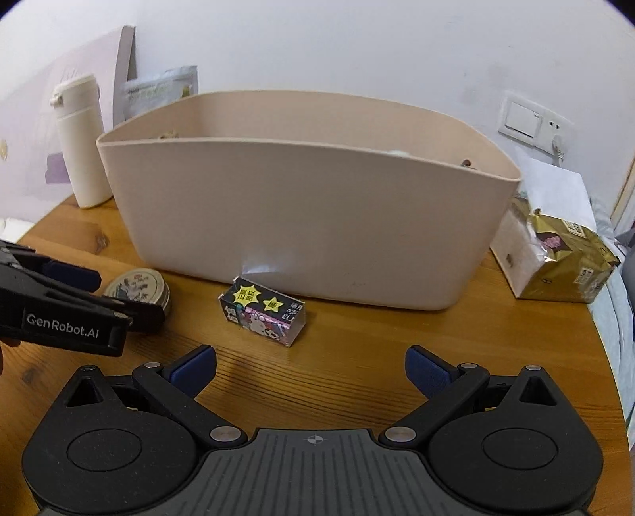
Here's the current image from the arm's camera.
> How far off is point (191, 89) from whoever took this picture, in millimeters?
Roughly 358 mm from the viewpoint.
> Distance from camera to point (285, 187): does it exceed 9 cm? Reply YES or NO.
YES
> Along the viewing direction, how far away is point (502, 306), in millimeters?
The camera is 223 mm from point (502, 306).
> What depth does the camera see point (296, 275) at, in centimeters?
Maybe 19.1 cm.
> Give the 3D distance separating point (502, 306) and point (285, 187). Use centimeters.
20.9 cm
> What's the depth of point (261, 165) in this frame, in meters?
Close to 0.134 m.
